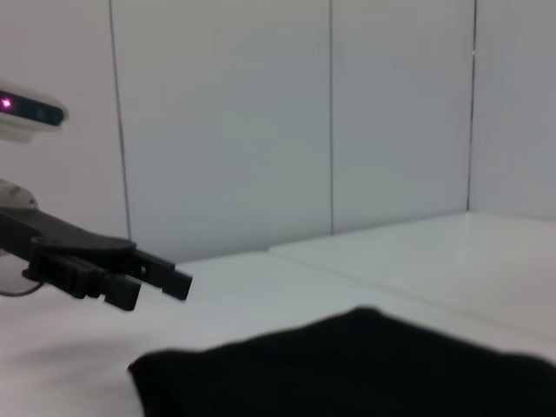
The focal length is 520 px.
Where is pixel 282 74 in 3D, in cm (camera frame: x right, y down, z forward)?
(0.0, -23.4, 90.7)

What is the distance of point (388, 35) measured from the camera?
1.02m

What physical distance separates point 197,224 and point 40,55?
333 millimetres

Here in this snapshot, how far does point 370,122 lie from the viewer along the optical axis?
102.6cm

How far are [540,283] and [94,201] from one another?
24.44 inches

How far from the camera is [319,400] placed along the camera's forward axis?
0.39 meters

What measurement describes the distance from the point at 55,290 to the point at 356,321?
40.3cm

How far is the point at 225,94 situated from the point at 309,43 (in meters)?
0.19

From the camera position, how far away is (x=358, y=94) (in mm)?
1000

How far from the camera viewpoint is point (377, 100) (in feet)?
3.37

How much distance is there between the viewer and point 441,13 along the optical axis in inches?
42.64

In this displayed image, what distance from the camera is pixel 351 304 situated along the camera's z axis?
0.60 meters

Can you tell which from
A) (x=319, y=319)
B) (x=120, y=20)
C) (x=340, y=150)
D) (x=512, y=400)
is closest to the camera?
(x=512, y=400)

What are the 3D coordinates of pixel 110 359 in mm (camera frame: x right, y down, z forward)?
(-153, 133, 471)

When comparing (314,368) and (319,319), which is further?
(319,319)

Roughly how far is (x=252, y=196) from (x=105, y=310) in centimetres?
36.7

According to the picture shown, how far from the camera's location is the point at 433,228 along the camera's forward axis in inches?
40.85

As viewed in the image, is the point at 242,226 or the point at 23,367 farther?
the point at 242,226

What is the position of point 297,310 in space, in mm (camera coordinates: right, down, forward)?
(16, 112, 585)

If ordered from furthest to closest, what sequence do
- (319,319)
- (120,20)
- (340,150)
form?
(340,150)
(120,20)
(319,319)

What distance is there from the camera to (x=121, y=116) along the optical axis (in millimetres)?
782

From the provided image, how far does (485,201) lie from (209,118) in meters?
0.67

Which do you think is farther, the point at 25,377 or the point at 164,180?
the point at 164,180
